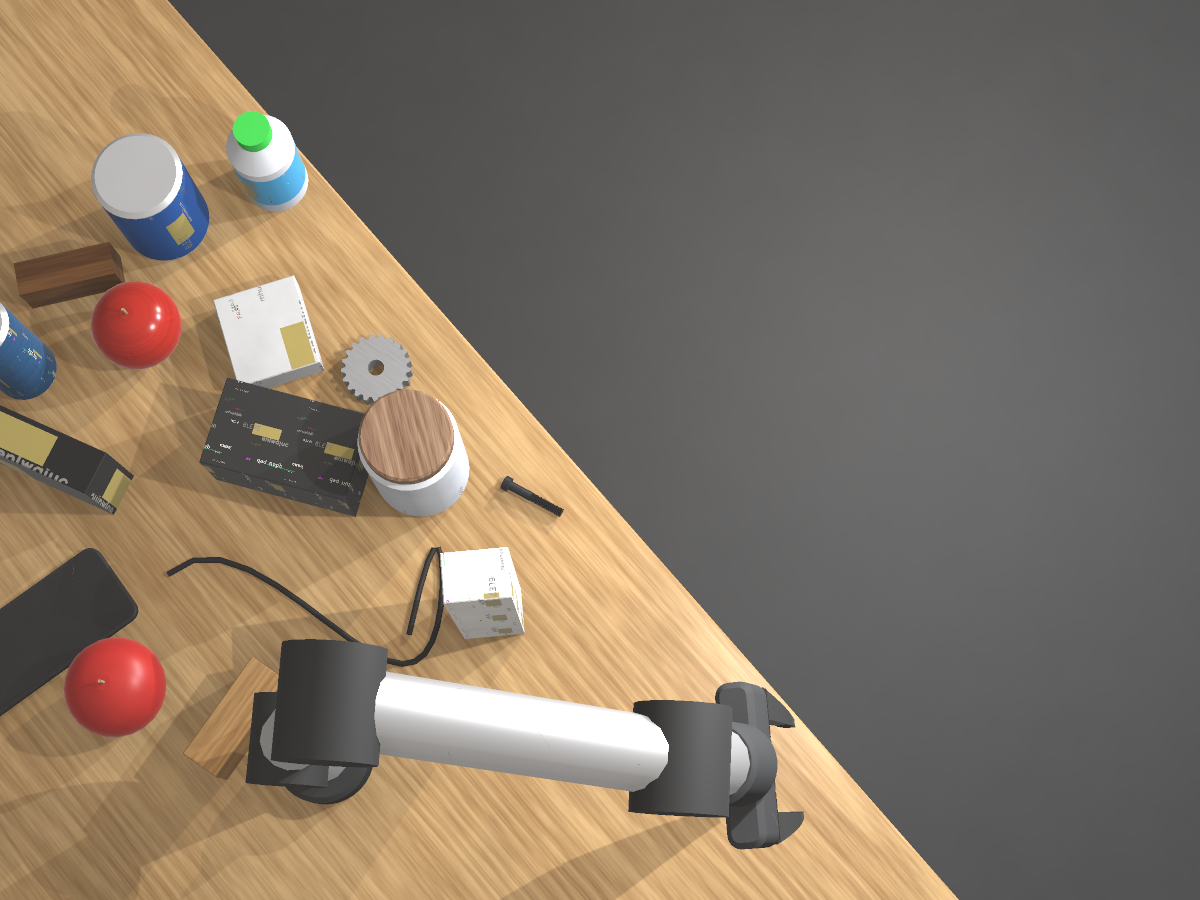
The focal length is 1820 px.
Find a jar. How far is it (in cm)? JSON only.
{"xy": [413, 452], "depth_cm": 139.2}
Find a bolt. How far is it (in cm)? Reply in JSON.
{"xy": [530, 496], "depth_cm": 150.6}
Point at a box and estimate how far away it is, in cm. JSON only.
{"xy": [482, 592], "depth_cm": 129.7}
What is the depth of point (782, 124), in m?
2.377
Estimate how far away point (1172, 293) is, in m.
2.321
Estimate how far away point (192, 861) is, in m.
1.449
